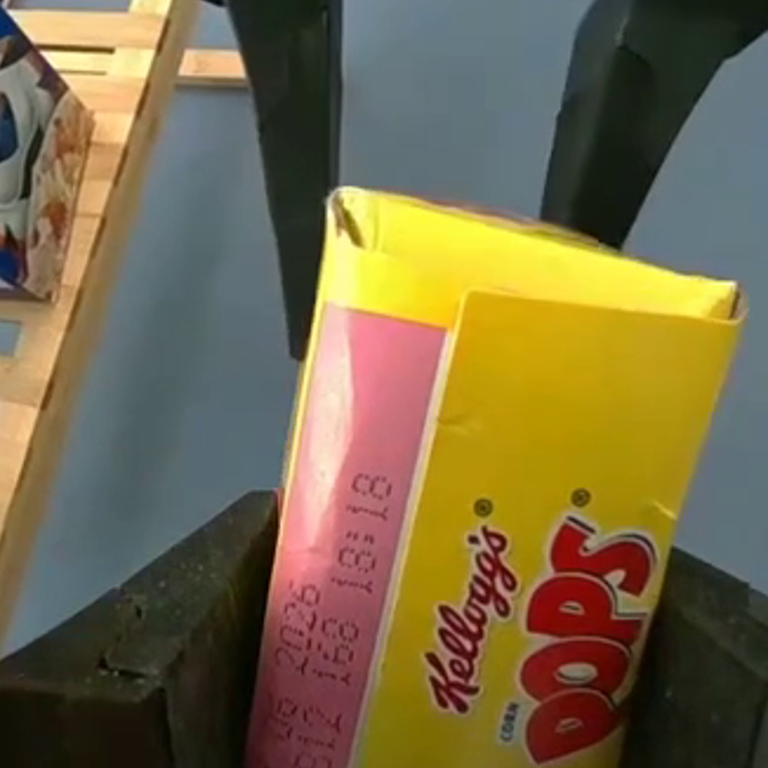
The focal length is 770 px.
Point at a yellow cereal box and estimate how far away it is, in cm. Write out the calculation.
Position in the image: (526, 502)
Endpoints: (281, 494), (666, 561)
Span in the image = sqrt((666 - 281)^2 + (561 - 494)^2) = 391 px
Real span ≈ 3.8 cm
Depth = focal length * real span / span in the image = 770 * 3.8 / 391 = 7.5 cm
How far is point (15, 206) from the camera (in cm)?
22.8
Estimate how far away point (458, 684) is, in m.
0.073
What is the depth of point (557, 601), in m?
0.072
